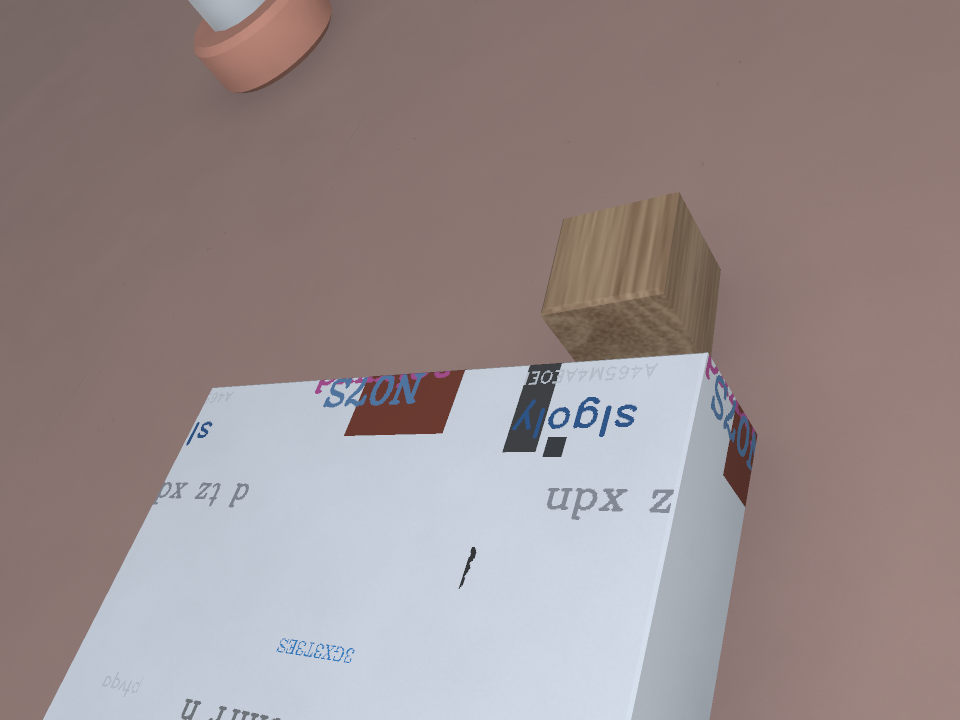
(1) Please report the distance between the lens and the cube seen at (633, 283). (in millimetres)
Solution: approximately 260 mm
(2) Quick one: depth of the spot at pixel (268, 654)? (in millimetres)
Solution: approximately 246 mm
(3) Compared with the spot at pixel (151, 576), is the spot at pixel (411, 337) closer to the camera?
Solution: no
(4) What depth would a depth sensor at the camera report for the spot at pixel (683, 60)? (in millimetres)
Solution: approximately 372 mm
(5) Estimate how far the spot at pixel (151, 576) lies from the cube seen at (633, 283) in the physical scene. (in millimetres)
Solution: approximately 166 mm
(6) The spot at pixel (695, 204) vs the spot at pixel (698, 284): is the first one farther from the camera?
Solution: yes
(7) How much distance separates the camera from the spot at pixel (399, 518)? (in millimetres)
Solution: approximately 251 mm
